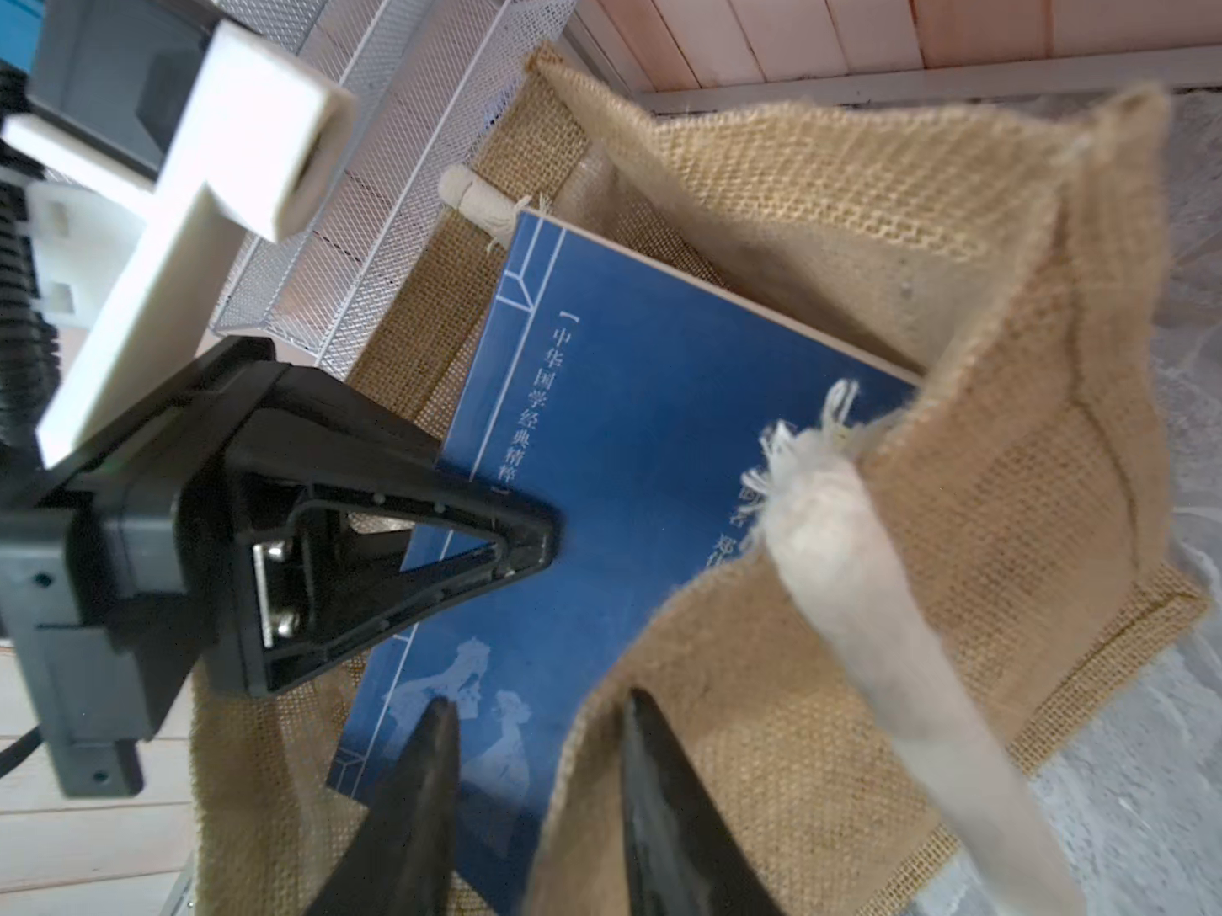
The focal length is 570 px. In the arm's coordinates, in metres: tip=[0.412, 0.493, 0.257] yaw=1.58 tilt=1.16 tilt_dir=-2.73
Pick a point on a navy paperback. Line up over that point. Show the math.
Navy paperback: pixel (644, 431)
Where the gripper would land: (909, 755)
Offset right in the image ≈ 0.010 m (measured in the arm's xy plane; from this camera angle, the point appears left of the landing spot)
Offset up in the image ≈ 0.059 m
Image right, in the arm's axes = (cos(yaw), sin(yaw)) = (cos(1.58), sin(1.58)) = (-0.009, 1.000)
Image up, in the arm's axes = (-sin(yaw), cos(yaw)) = (-1.000, -0.009)
Move = offset right × image right + offset up × image up = 0.010 × (-0.009, 1.000) + 0.059 × (-1.000, -0.009) = (-0.059, 0.009) m
Target = tip + move = (0.412, 0.493) + (-0.059, 0.009) = (0.353, 0.502) m
Length of the move = √((-0.059)² + 0.009²) = 0.060 m
Already lined up (within 0.02 m)? 0.060 ≥ 0.02, so no
